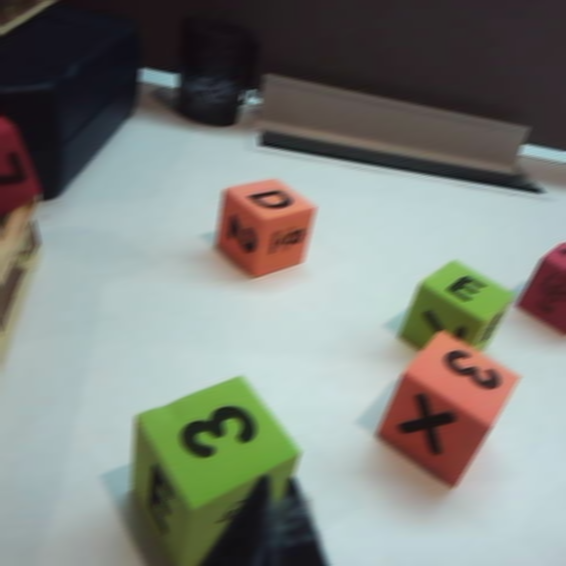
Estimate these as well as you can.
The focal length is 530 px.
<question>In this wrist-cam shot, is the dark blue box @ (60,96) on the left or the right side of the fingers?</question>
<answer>left</answer>
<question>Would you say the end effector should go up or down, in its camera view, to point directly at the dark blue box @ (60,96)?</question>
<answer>up</answer>
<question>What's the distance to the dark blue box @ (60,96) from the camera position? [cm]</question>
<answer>38.9 cm</answer>
